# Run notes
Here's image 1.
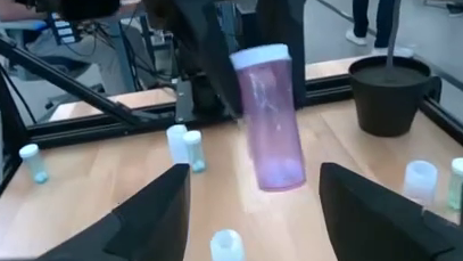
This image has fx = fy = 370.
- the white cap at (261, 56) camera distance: 156 millimetres
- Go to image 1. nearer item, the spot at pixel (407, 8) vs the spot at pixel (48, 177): the spot at pixel (48, 177)
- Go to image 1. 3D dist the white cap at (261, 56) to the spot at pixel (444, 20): 4199 millimetres
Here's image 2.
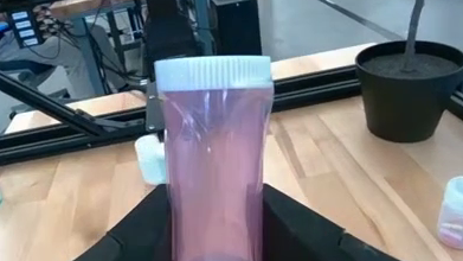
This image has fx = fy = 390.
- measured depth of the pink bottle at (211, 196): 86 millimetres
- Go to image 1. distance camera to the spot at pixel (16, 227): 519 millimetres
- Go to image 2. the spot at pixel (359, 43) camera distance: 2997 millimetres
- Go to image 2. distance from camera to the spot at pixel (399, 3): 3688 millimetres
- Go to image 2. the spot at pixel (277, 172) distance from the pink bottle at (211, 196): 417 millimetres
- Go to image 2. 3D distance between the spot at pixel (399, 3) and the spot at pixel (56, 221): 3884 millimetres
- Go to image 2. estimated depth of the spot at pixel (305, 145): 542 millimetres
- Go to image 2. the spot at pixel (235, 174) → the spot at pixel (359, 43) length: 3131 millimetres
